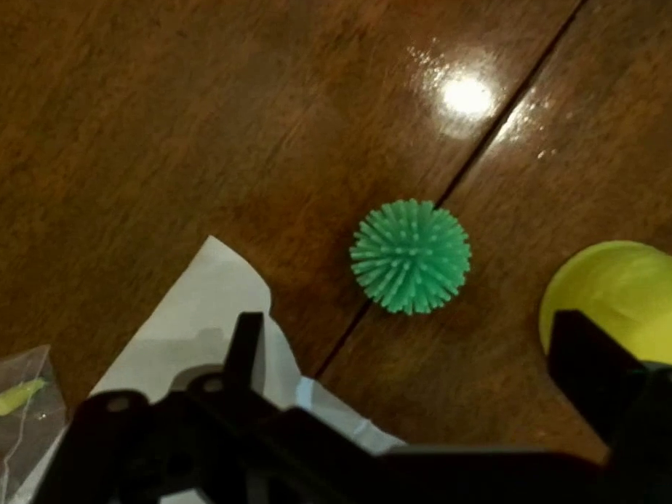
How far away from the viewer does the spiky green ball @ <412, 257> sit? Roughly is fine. The depth is 6 inches.
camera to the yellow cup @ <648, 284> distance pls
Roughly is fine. Its depth is about 7 inches.
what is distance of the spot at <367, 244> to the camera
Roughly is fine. Estimated at 7 inches.
